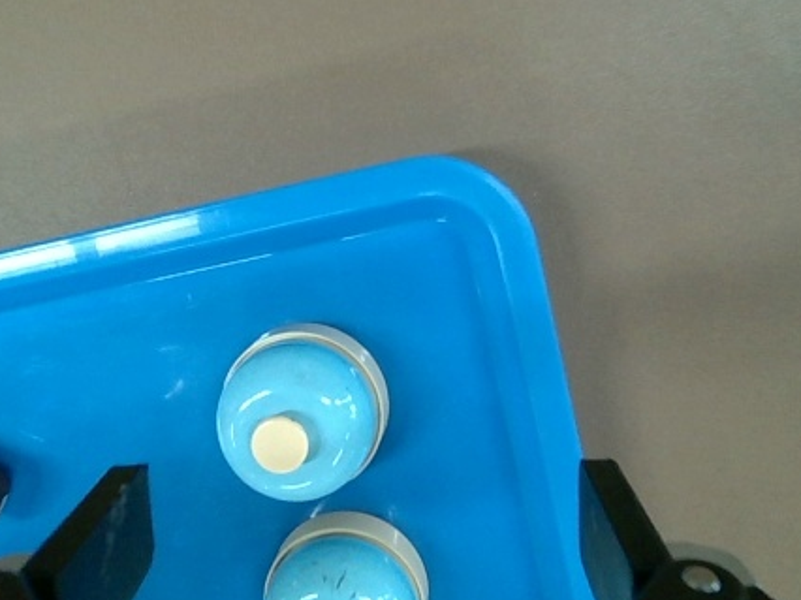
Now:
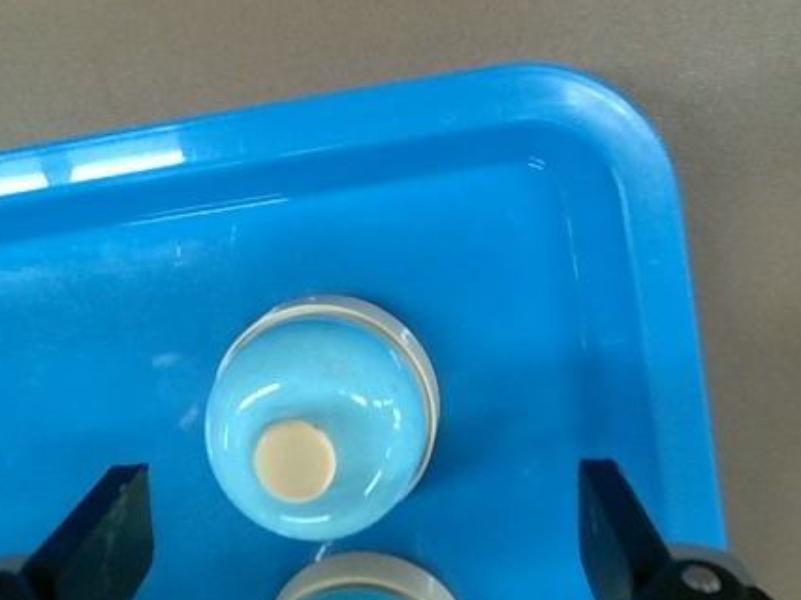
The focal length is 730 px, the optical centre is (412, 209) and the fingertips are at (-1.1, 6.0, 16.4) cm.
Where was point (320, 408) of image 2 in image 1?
[296, 407]
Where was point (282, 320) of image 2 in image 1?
[268, 345]
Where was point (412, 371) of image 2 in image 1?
[363, 376]
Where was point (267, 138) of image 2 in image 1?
[249, 217]
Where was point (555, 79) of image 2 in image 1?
[450, 167]
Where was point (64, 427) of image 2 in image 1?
[111, 432]
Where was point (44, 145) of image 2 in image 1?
[74, 235]
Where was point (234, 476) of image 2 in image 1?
[238, 459]
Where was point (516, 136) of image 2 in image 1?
[427, 205]
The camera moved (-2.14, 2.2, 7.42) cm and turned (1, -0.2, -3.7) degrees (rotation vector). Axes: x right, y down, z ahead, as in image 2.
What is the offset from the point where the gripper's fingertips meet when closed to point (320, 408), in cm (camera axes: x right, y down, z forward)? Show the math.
Match in image 1: (296, 407)
Lens distortion: small
With the camera's turn undone = (296, 407) rotated by (-1, 0.2, 3.7) degrees = (285, 413)
Disparity in x = 285 - 320 = -35 px
Pixels from centre = 285 - 412 = -127 px
Depth = (focal length × move right - pixels from centre × move ahead) / disparity = (730 × (-2.14) - (-127) × 7.42) / (-35) = (-1562.2 - (-942.34)) / (-35) = -619.86 / (-35) = 17.7 cm
Right of the camera = (x - centre x) × depth / focal length = (320 - 412) × 17.7 / 730 = -2.2 cm
Down from the camera = (y - centre y) × depth / focal length = (408 - 209) × 17.7 / 730 = 4.8 cm
From the fingertips = (right, down, depth) - fingertips = (-2.2, 4.8, 17.7) - (-1.1, 6.0, 16.4) = (-1.1, -1.2, 1.3) cm
Would the fingertips close on that exact spot? maybe
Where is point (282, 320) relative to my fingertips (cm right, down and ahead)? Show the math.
Match in image 1: (268, 345)
Lens distortion: small
With the camera's turn undone = (268, 345) rotated by (-1, 0.2, 3.7) degrees = (261, 349)
Disparity in y = 349 - 320 = 29 px
Pixels from centre = 349 - 209 = 140 px
Depth = (focal length × move down - pixels from centre × move ahead) / disparity = (730 × 2.2 - 140 × 7.42) / 29 = (1606 - 1038.8) / 29 = 567.2 / 29 = 19.6 cm
Right of the camera = (x - centre x) × depth / focal length = (282 - 412) × 19.6 / 730 = -3.5 cm
Down from the camera = (y - centre y) × depth / focal length = (320 - 209) × 19.6 / 730 = 3.0 cm
From the fingertips = (right, down, depth) - fingertips = (-3.5, 3.0, 19.6) - (-1.1, 6.0, 16.4) = (-2.4, -3.0, 3.2) cm
Would the fingertips close on that exact spot? no
